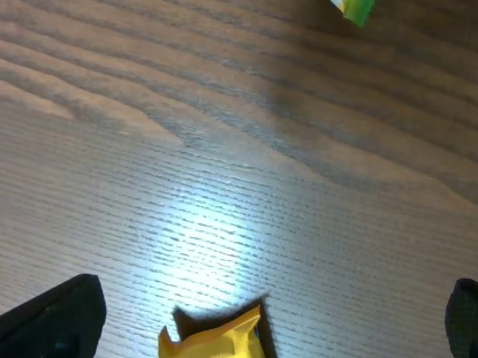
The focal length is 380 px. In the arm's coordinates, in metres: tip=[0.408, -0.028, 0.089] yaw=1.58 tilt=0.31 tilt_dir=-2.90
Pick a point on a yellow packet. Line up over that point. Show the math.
Yellow packet: at (225, 348)
Going straight down, the gripper lands at: (284, 199)
Offset right in the image ≈ -0.028 m
Offset up in the image ≈ -0.073 m
Image right, in the arm's axes = (cos(yaw), sin(yaw)) = (cos(1.58), sin(1.58)) = (-0.009, 1.000)
Image up, in the arm's axes = (-sin(yaw), cos(yaw)) = (-1.000, -0.009)
Move = offset right × image right + offset up × image up = -0.028 × (-0.009, 1.000) + (-0.073) × (-1.000, -0.009) = (0.073, -0.027) m
Goal = tip + move = (0.408, -0.028) + (0.073, -0.027) = (0.481, -0.055) m
Length of the move = √(0.073² + (-0.027)²) = 0.078 m
Lined up to begin with (within 0.02 m)? 0.078 ≥ 0.02, so no
